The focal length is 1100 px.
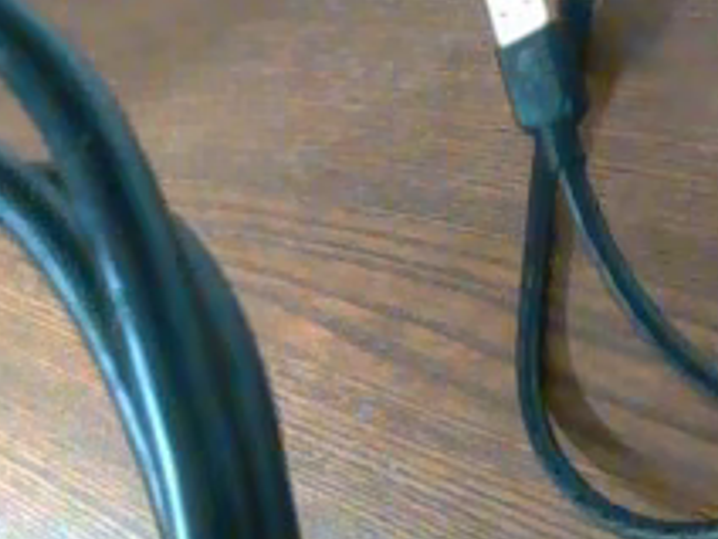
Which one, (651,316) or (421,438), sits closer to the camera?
(651,316)

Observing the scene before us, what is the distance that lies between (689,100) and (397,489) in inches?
4.48

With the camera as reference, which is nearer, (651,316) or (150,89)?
(651,316)

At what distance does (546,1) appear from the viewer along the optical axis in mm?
292

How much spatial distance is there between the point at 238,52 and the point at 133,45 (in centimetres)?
5.3

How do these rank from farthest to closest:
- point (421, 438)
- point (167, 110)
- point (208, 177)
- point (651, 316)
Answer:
1. point (167, 110)
2. point (208, 177)
3. point (421, 438)
4. point (651, 316)

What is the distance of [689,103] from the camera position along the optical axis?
10.39 inches

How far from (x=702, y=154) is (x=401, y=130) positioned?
0.085 meters

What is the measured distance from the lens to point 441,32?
1.033 ft

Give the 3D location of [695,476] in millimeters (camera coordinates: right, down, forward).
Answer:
(69, 43, 229)

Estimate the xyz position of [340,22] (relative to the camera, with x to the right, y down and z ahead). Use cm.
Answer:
(-0.6, -7.4, 34.0)

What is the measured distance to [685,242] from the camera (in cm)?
25.1

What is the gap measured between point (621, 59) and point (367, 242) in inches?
3.10

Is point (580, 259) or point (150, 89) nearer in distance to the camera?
point (580, 259)

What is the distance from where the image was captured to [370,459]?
27.3 cm

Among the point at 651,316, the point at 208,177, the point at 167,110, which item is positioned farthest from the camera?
the point at 167,110

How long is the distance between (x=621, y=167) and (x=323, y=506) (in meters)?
0.110

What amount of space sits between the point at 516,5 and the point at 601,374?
100 millimetres

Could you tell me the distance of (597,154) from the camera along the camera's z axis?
0.892 ft

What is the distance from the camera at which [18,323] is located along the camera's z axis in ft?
1.219

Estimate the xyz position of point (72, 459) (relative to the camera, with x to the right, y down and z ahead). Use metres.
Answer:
(-0.089, 0.059, 0.332)

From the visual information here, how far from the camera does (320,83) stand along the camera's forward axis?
1.096ft

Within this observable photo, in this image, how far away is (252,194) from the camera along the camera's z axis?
33.2 centimetres
